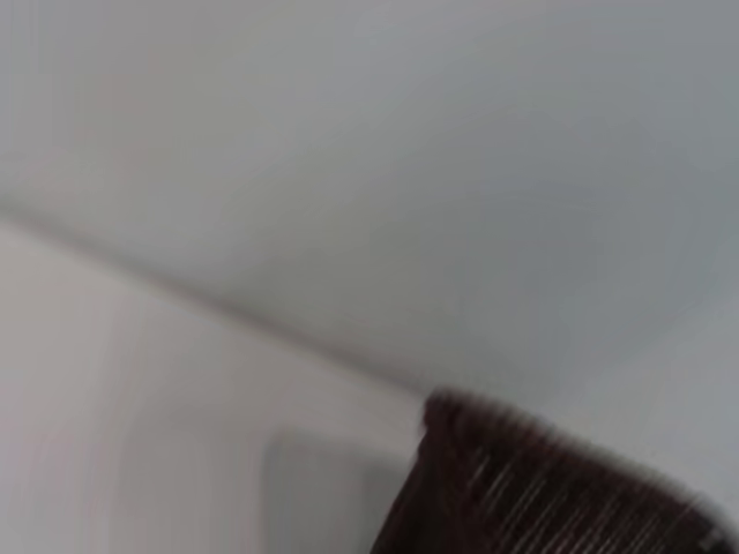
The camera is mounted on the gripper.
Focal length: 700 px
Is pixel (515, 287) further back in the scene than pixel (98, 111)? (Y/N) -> Y.
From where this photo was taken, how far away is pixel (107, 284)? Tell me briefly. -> 35 centimetres.
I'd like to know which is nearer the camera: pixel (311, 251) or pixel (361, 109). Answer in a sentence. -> Pixel (361, 109) is nearer.
